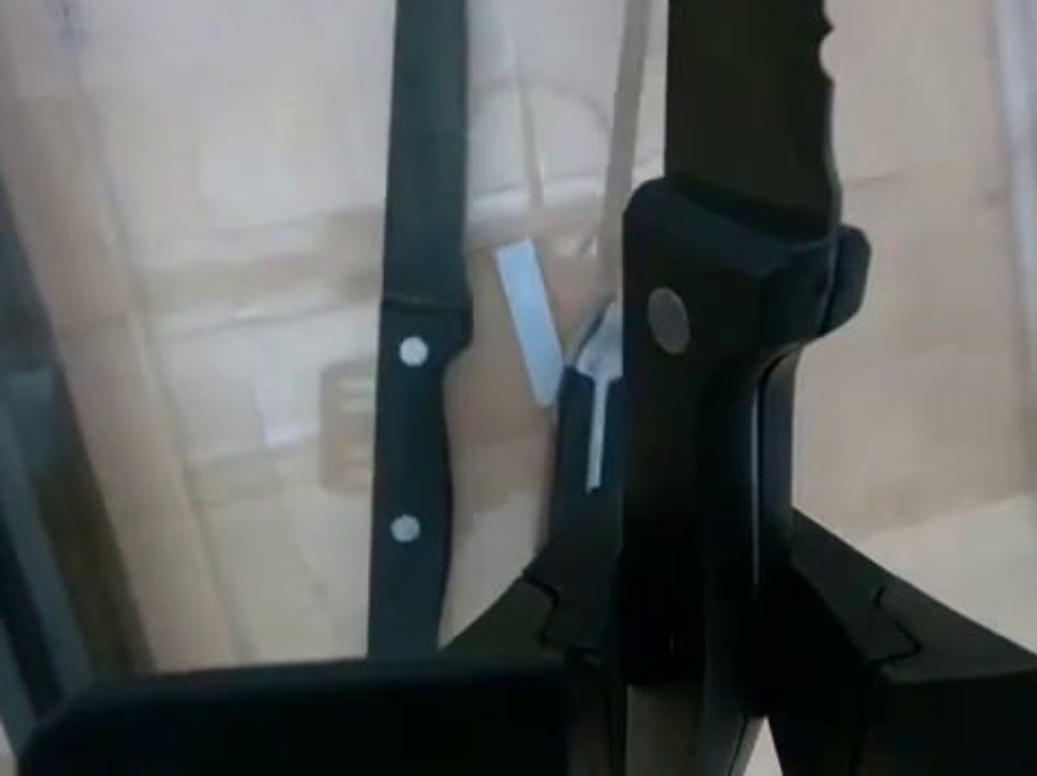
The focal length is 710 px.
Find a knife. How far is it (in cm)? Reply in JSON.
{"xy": [426, 301], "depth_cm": 16.4}
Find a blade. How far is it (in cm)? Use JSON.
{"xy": [748, 77], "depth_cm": 6.4}
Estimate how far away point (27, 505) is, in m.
0.149
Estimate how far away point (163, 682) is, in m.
0.036
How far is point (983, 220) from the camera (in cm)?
18.6
